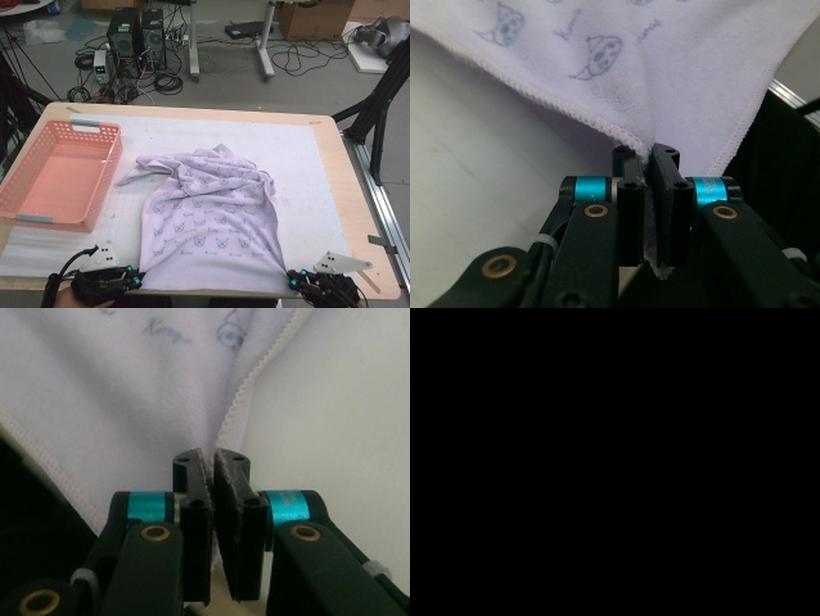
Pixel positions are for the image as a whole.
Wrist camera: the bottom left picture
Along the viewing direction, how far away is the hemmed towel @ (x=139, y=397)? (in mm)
Depth: 149 millimeters.
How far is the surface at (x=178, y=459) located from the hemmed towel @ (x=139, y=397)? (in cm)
approx 5.6 centimeters
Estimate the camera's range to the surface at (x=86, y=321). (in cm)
About 16.7 centimeters.
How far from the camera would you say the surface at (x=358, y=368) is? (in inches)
Its depth is about 6.1 inches.
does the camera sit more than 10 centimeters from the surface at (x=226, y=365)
Yes
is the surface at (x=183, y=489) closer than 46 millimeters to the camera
No
